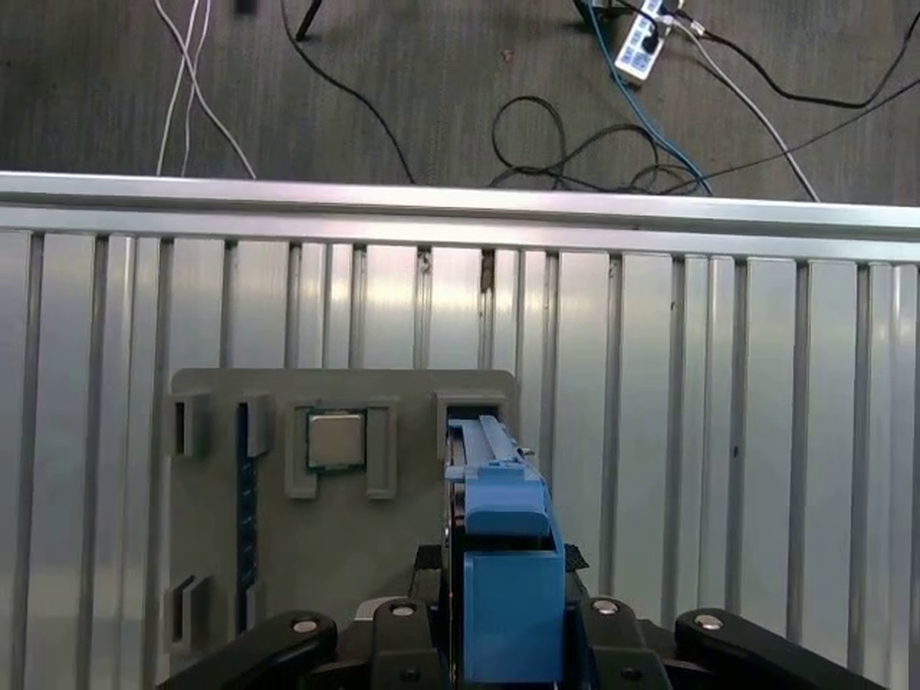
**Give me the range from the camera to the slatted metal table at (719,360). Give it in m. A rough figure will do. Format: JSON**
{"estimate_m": 0.36}

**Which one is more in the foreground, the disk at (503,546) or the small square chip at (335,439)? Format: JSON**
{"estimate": "disk"}

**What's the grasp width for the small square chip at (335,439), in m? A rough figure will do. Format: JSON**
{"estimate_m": 0.03}

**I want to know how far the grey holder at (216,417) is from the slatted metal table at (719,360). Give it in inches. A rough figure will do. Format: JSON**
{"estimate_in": 12}

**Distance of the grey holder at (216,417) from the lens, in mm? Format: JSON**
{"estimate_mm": 341}

